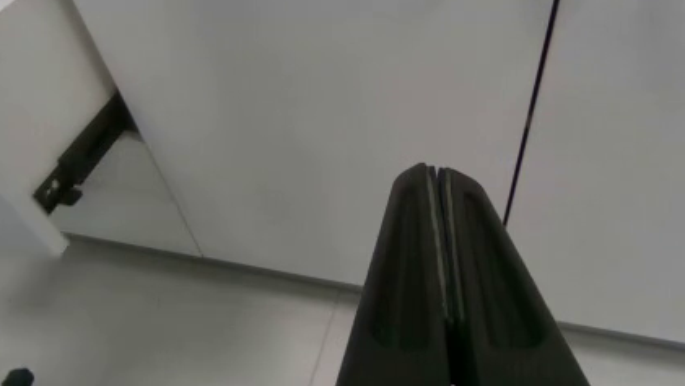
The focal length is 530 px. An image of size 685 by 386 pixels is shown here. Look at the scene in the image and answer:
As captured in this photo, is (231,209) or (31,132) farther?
(231,209)

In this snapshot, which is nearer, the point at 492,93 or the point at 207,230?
the point at 492,93

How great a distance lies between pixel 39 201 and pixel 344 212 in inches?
11.48

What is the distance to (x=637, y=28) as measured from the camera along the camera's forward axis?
1.192ft

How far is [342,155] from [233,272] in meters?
0.405

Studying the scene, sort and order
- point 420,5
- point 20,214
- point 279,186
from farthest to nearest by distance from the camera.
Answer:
point 279,186 → point 20,214 → point 420,5

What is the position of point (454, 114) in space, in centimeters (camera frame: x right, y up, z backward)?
(9.9, 6.8, -46.2)

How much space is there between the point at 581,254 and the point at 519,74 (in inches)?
9.97

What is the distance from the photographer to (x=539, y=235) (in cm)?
55.8

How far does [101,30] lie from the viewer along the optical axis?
0.492 metres

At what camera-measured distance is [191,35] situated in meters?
0.469

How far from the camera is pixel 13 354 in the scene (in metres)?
0.809

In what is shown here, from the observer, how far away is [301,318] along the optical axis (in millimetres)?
803

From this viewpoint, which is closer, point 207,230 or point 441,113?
point 441,113

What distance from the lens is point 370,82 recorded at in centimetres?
45.8

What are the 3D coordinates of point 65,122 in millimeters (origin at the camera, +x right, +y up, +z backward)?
(-260, 66, -534)

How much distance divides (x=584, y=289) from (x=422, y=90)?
0.339 m

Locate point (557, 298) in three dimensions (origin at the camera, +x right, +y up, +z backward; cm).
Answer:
(26.7, -13.2, -63.8)

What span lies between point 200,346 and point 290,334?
5.03 inches

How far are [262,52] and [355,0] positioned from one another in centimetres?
10.1

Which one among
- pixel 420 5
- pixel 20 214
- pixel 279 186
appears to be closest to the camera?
pixel 420 5

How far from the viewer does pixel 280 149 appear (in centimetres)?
54.9

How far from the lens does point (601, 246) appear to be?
1.796 feet
